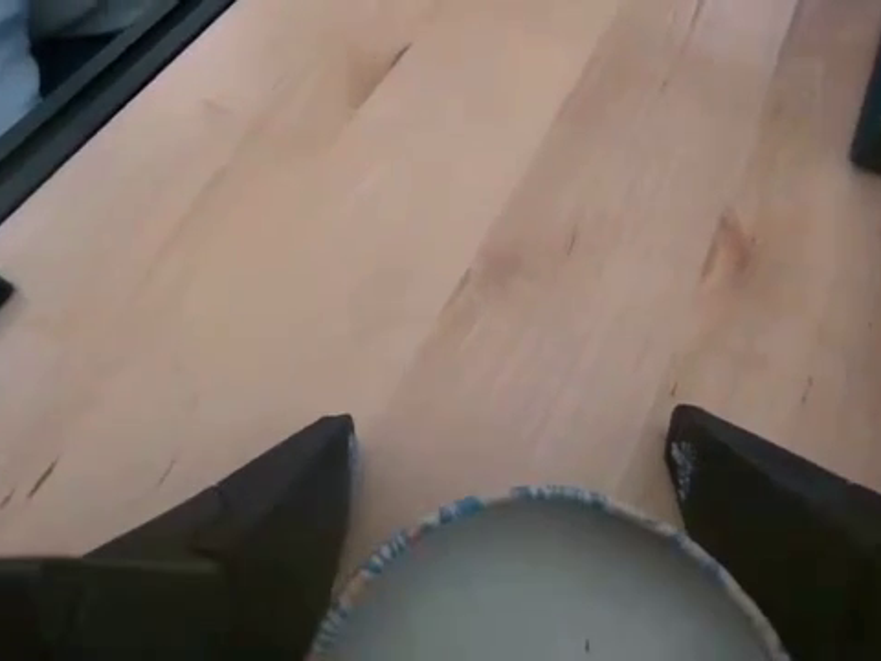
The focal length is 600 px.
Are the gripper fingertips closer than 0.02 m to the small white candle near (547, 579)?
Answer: nope
